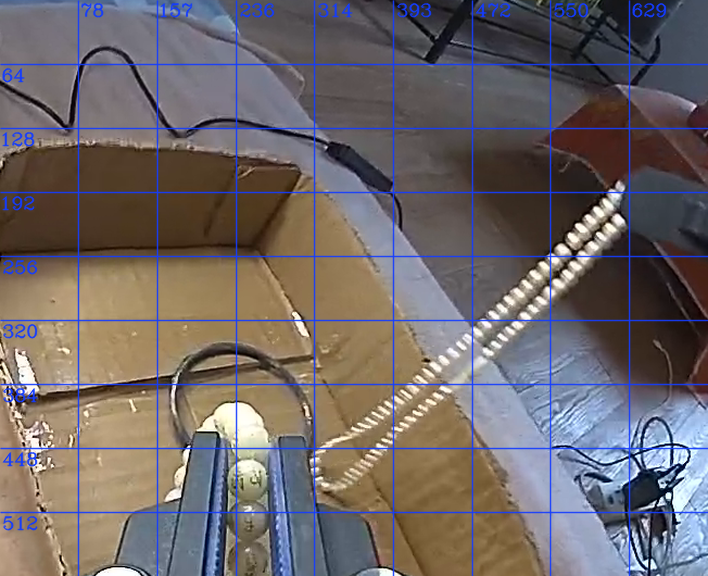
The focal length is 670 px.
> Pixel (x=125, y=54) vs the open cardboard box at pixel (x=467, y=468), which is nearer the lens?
The open cardboard box at pixel (x=467, y=468).
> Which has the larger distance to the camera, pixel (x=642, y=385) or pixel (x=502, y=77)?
Pixel (x=502, y=77).
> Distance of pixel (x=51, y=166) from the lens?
0.264 metres.
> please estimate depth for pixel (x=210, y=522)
0.093 metres.
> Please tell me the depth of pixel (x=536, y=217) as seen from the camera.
1.439 metres.
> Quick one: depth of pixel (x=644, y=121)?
1.460 metres.
